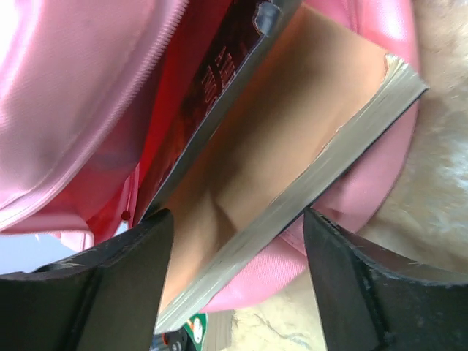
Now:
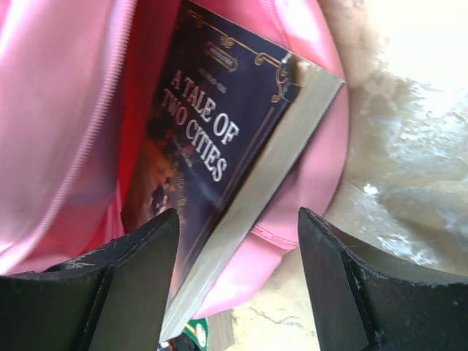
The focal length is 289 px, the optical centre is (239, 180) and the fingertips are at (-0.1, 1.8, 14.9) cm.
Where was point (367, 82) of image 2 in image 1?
[448, 95]
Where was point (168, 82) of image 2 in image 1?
[213, 59]
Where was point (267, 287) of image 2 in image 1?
[279, 297]
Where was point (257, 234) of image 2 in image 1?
[283, 238]
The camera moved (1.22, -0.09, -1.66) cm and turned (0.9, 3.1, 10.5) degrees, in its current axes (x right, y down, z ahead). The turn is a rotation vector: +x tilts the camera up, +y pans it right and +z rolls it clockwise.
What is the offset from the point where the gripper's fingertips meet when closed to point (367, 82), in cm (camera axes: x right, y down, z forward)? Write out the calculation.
Match in image 1: (448, 95)
Lens distortion: small
Without the rotation = (448, 95) rotated by (-0.9, -3.1, -10.5) degrees = (407, 69)
Parallax in x = 407 - 367 = 40 px
Pixels from centre = 407 - 239 = 168 px
Depth = (focal length * move right - pixels from centre * move ahead) / parallax = (289 * 1.22 - 168 * (-1.66)) / 40 = (352.58 - (-278.88)) / 40 = 631.46 / 40 = 15.8 cm
Right of the camera = (x - centre x) * depth / focal length = (367 - 239) * 15.8 / 289 = 7.0 cm
Down from the camera = (y - centre y) * depth / focal length = (82 - 180) * 15.8 / 289 = -5.4 cm
Offset = (right, down, depth) - fingertips = (7.0, -5.4, 15.8) - (-0.1, 1.8, 14.9) = (7.1, -7.2, 0.9) cm
Between the fingers? no
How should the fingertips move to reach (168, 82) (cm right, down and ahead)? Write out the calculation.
Match in image 1: (213, 59)
Lens distortion: small, but the parallax is too slight for a reliable depth
Depth ≈ 20.9 cm
Right of the camera = (x - centre x) * depth / focal length = (168 - 239) * 20.9 / 289 = -5.1 cm
Down from the camera = (y - centre y) * depth / focal length = (82 - 180) * 20.9 / 289 = -7.1 cm
Offset = (right, down, depth) - fingertips = (-5.1, -7.1, 20.9) - (-0.1, 1.8, 14.9) = (-5.0, -8.9, 6.0) cm
Between the fingers? no
